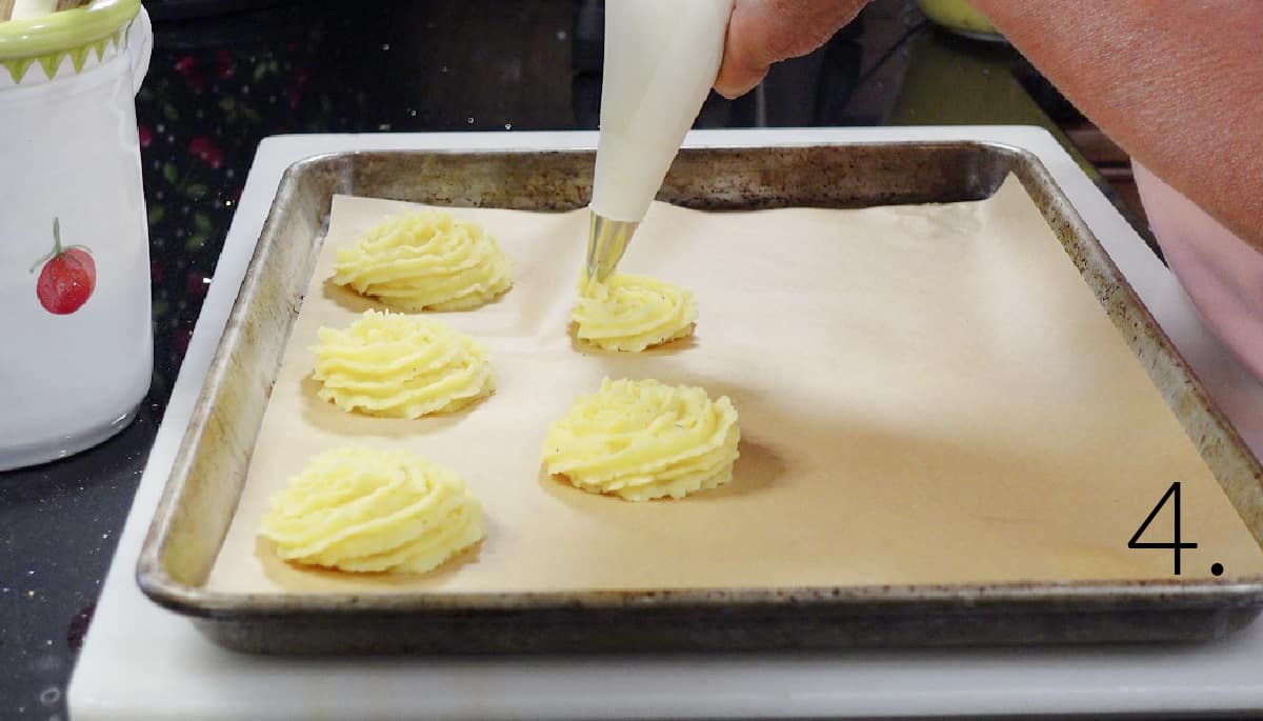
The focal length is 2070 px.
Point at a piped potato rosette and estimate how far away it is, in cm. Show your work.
Position in the image: (372, 513)
Edges: (265, 516), (480, 513)
Span in the image = sqrt((480 - 265)^2 + (516 - 513)^2) = 215 px
Real span ≈ 7.8 cm
Depth = focal length * real span / span in the image = 2070 * 7.8 / 215 = 75.1 cm
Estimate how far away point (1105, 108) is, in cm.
70.8
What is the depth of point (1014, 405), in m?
0.881
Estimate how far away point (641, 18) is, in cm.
81.5
